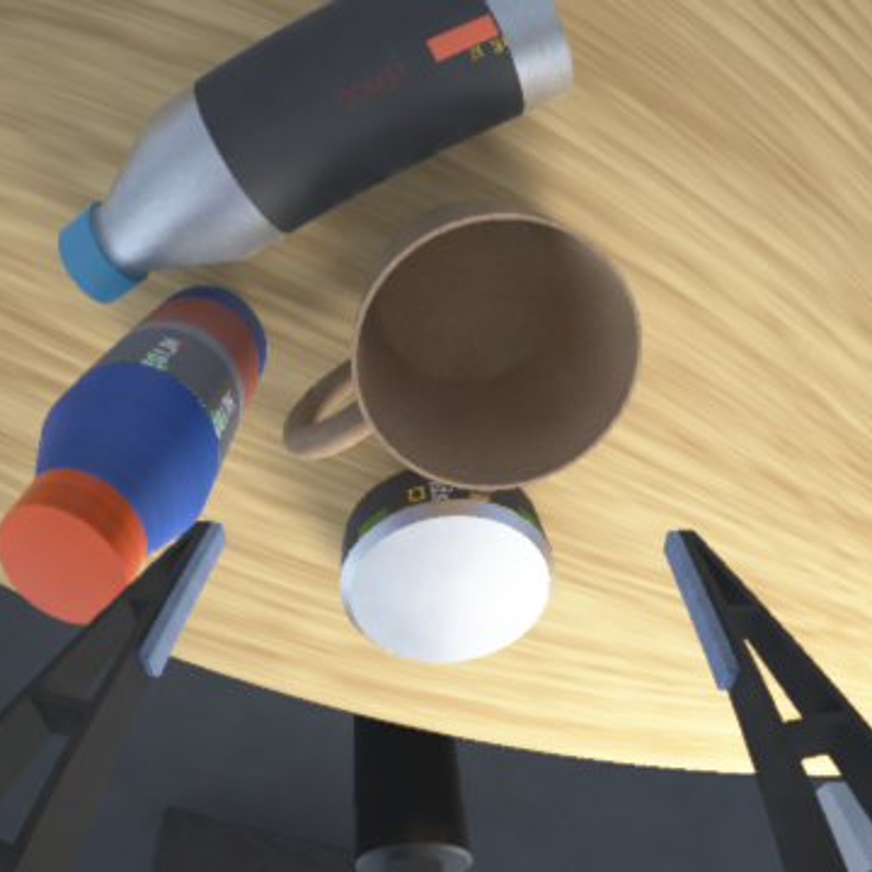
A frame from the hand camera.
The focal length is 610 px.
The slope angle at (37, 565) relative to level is 0°.
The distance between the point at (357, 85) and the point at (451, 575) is 0.168m.
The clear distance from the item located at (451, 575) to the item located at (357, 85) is 0.100m.
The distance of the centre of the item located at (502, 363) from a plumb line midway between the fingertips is 0.023m.
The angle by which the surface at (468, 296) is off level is 0°.
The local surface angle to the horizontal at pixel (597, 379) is 89°.
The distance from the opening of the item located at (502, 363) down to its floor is 0.064m.
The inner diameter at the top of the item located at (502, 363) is 0.073m.
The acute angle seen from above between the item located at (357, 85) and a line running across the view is 27°.
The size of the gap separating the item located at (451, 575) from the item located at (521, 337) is 0.028m.
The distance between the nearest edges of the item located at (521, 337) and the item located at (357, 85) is 0.014m.
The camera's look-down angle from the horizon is 62°.
